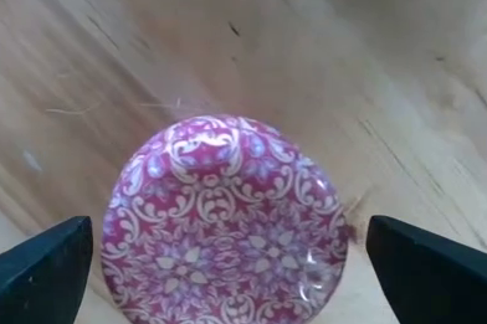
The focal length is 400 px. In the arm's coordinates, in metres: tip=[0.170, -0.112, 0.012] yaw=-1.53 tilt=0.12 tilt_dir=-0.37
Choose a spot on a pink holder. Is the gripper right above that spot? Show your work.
Pink holder: at (223, 230)
Going straight down, the gripper lands at: (239, 229)
Error right in the picture ≈ -0.006 m
Error up in the picture ≈ 0.004 m
Picture right, in the arm's axes = (cos(yaw), sin(yaw)) = (cos(-1.53), sin(-1.53)) = (0.041, -0.999)
Picture up, in the arm's axes = (-sin(yaw), cos(yaw)) = (0.999, 0.041)
Move = error right · picture right + error up · picture up = -0.006 · (0.041, -0.999) + 0.004 · (0.999, 0.041) = (0.004, 0.006) m
Target = tip + move = (0.170, -0.112) + (0.004, 0.006) = (0.174, -0.106) m
Distance to move = √(0.004² + 0.006²) = 0.007 m
Lined up (within 0.02 m)? 0.007 < 0.02, so yes
